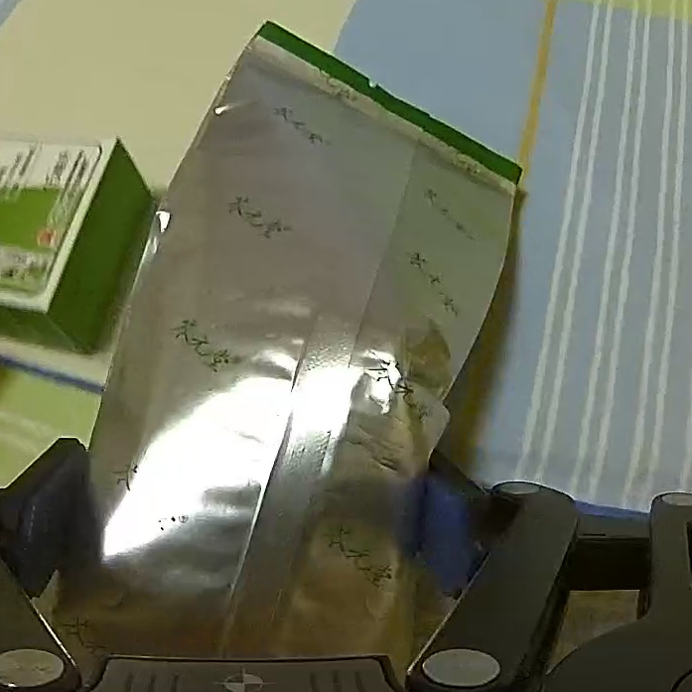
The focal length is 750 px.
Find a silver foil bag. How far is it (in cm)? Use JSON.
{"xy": [330, 236], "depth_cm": 13.6}
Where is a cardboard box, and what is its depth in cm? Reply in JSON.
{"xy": [15, 236], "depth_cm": 19.7}
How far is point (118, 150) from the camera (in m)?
0.207
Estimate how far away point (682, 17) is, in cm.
22.1
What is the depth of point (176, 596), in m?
0.102
